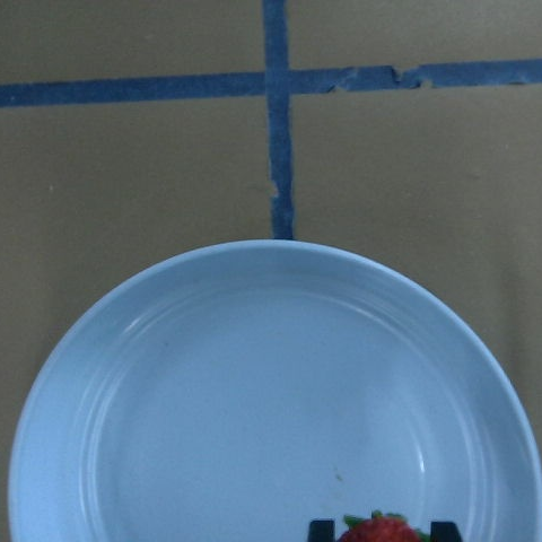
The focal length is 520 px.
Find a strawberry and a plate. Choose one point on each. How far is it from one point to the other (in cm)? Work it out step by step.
Strawberry: at (394, 525), depth ≈ 15.8 cm
Plate: at (259, 388), depth ≈ 21.6 cm
Difference across the image ≈ 5.7 cm
Depth difference = 21.6 − 15.8 = 5.8 cm
Distance = √(difference across the image² + depth difference²) = √(5.7² + 5.8²) = 8.1 cm
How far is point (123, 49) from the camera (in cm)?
21.9
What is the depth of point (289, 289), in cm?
20.9
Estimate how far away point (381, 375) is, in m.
0.21
